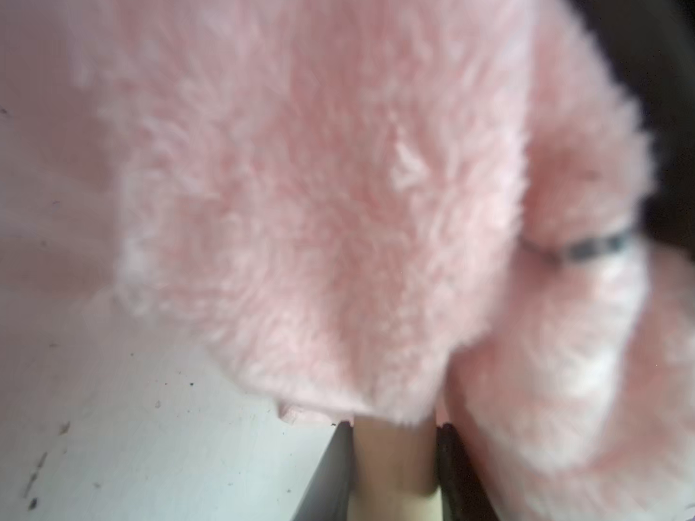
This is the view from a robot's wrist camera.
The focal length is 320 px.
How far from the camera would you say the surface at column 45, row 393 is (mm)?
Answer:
106 mm
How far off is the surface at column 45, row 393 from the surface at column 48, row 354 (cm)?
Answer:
1 cm
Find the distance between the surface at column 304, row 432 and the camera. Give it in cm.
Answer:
19 cm
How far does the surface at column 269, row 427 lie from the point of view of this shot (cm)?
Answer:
17 cm
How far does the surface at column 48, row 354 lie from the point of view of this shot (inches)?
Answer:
4 in
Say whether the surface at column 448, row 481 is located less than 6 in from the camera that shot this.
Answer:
Yes
